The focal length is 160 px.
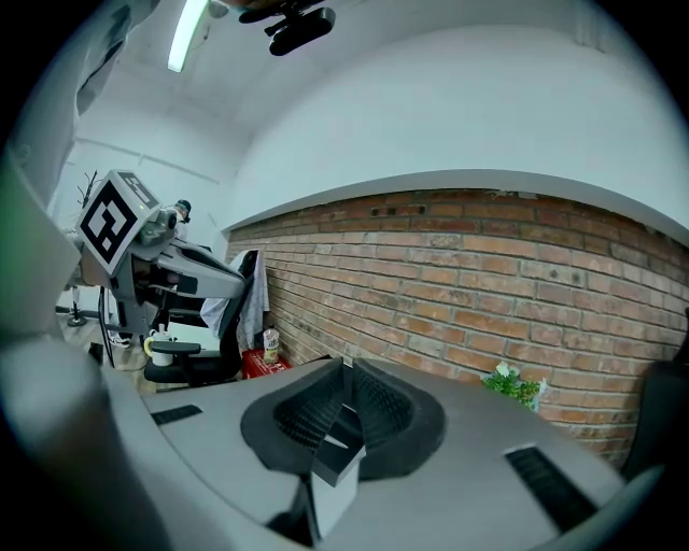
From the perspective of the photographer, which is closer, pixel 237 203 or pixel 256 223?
pixel 256 223

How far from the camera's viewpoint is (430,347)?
48.8 cm

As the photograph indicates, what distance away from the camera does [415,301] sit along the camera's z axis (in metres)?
0.543

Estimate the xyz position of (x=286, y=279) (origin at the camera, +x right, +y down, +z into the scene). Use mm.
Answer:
(-381, 21, 1028)

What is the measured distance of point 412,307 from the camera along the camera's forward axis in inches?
21.47

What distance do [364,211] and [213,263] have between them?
2.206 ft

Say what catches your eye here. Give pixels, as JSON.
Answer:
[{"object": "black container", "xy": [342, 431]}]

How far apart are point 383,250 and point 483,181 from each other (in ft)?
1.414

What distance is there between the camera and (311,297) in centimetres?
85.7

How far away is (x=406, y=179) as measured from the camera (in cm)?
49.2

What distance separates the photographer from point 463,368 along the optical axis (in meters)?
0.412

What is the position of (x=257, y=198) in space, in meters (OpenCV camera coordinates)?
(-0.764, -0.679, 1.247)

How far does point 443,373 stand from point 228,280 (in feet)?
2.051

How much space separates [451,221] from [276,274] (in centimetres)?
108.7

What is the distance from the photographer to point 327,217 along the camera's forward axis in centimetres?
87.6

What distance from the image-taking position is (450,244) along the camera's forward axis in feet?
1.629

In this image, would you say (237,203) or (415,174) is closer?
(415,174)

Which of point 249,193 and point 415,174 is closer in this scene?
point 415,174
